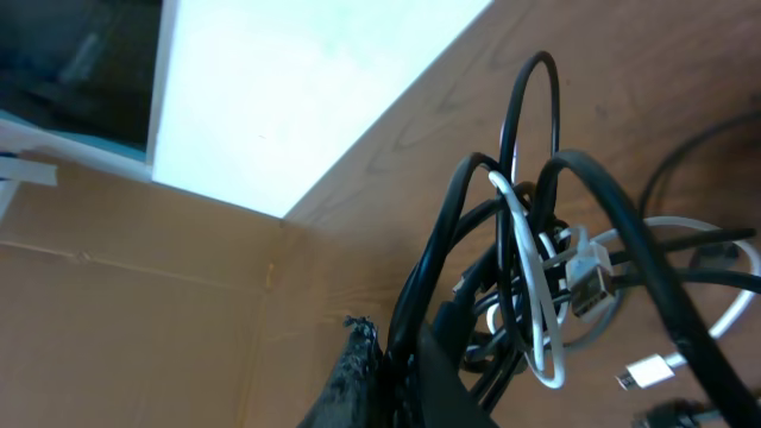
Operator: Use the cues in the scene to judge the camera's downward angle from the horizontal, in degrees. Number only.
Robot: 27
